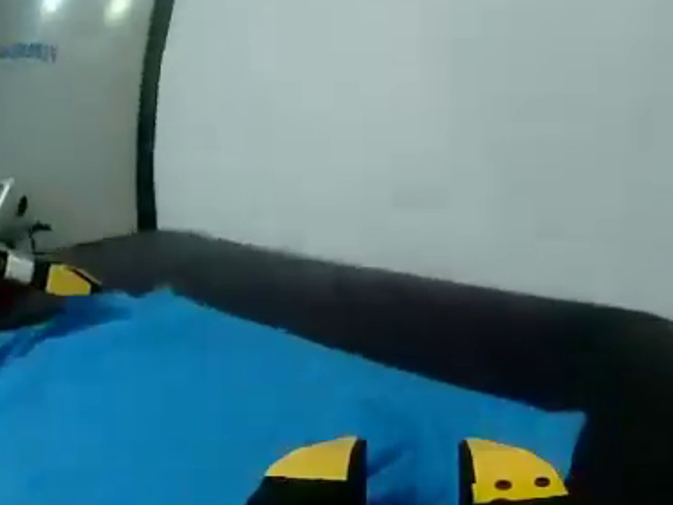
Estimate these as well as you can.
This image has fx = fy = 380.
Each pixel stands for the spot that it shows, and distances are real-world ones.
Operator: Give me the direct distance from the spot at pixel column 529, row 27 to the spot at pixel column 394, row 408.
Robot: ~49.6 cm
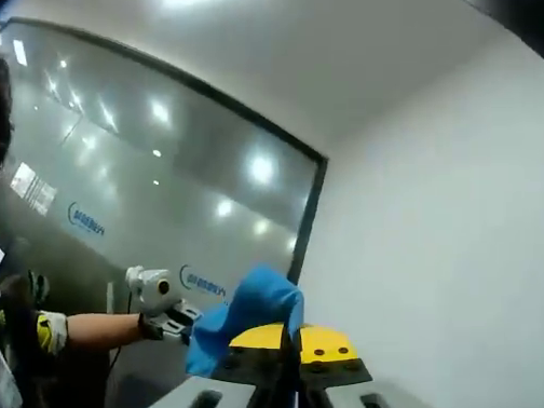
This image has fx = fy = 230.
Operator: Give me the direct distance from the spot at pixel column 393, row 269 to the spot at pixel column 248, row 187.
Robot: ~83.8 cm
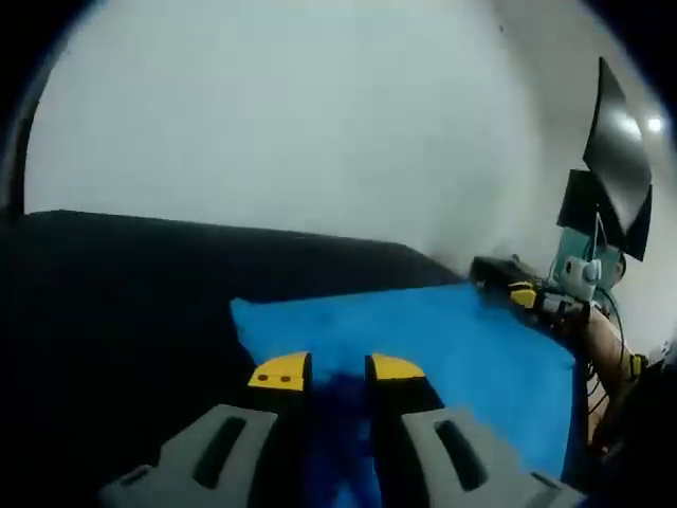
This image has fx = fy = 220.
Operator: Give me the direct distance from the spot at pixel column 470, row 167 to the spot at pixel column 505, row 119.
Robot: ~50.0 cm
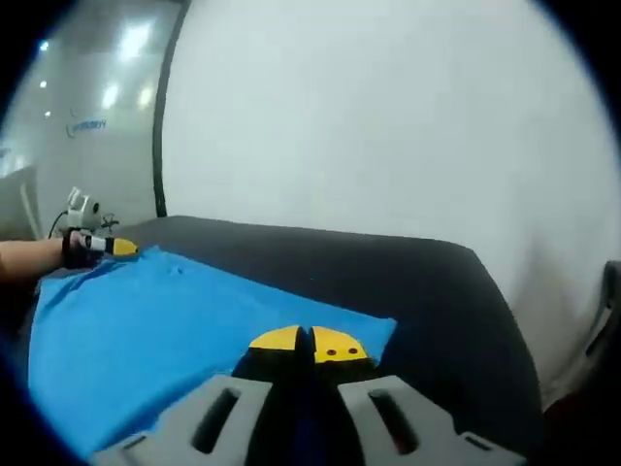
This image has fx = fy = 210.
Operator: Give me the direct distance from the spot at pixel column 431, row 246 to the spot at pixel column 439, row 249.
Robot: ~1.9 cm
